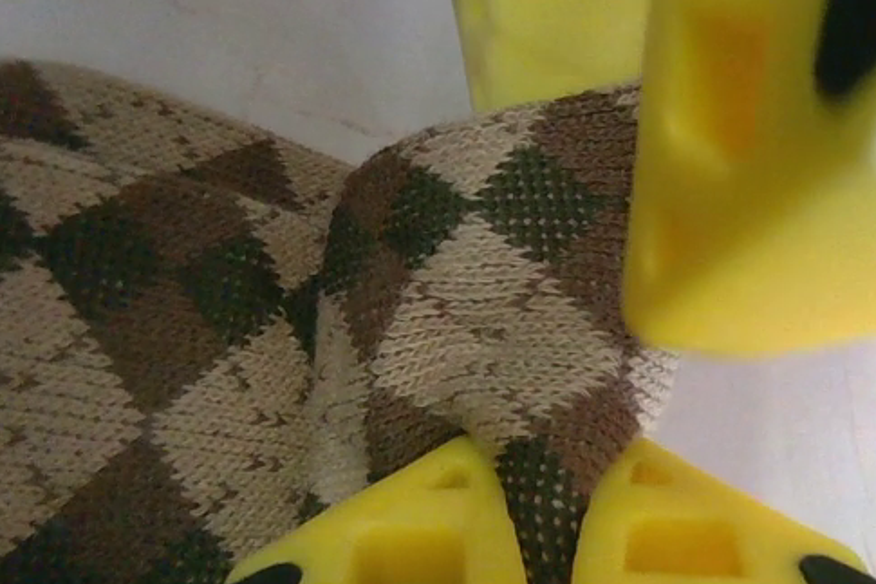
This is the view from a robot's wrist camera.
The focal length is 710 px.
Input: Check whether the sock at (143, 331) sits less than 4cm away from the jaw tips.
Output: No
